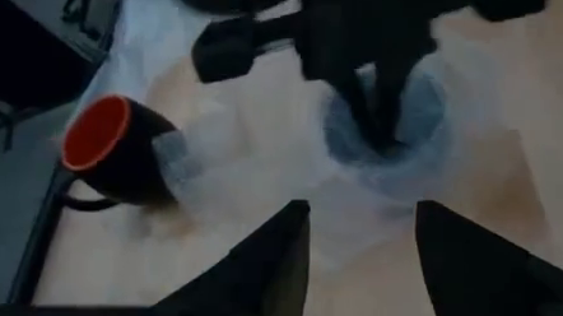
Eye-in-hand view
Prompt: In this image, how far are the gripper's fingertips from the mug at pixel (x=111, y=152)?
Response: 34.9 cm

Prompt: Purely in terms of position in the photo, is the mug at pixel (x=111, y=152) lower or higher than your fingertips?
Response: higher

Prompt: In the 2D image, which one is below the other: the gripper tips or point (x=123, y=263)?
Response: point (x=123, y=263)

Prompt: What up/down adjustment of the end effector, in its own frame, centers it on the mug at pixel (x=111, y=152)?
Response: 7.9 cm down

